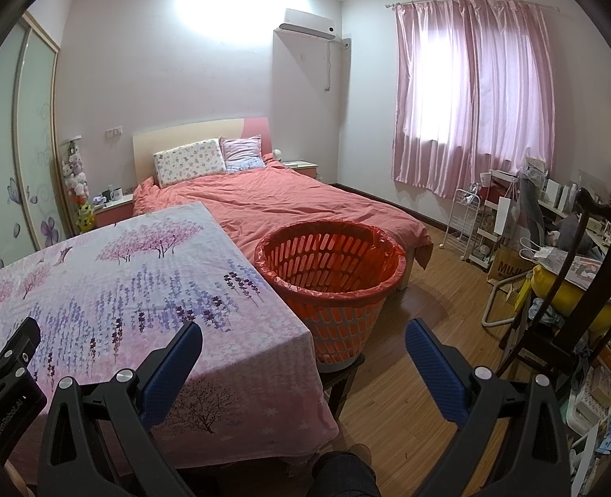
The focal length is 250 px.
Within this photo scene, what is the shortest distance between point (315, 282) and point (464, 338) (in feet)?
3.32

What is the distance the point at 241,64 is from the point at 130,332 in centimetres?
277.7

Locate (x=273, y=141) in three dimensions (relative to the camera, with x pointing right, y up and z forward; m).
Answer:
(-0.367, 1.237, 2.650)

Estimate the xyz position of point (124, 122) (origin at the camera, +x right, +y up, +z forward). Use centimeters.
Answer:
(-170.4, 119.7, 163.1)

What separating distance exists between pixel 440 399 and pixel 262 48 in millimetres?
3075

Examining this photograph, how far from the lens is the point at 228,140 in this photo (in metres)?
2.23

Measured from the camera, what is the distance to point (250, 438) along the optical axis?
246 millimetres

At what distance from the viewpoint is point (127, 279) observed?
32.9 cm

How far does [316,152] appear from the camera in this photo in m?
3.03

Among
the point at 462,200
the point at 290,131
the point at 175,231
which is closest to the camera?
the point at 175,231

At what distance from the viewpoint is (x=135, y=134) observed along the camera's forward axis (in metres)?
1.75

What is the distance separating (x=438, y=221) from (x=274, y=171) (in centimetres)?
174.2

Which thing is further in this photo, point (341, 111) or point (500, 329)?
point (341, 111)

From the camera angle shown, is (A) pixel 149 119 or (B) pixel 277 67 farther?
(B) pixel 277 67

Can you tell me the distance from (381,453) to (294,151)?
2.97 metres

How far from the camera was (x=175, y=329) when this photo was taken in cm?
25.3

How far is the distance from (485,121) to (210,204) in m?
2.32

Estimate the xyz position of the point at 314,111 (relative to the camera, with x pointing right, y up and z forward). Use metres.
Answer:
(0.118, 1.724, 2.766)

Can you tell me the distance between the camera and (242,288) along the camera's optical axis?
1.061ft

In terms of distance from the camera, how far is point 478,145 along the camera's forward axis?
1.64 metres

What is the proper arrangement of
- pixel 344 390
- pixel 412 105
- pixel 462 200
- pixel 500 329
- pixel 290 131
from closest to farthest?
1. pixel 344 390
2. pixel 500 329
3. pixel 462 200
4. pixel 412 105
5. pixel 290 131

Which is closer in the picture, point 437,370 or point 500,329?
point 437,370

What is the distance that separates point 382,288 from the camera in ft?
1.12
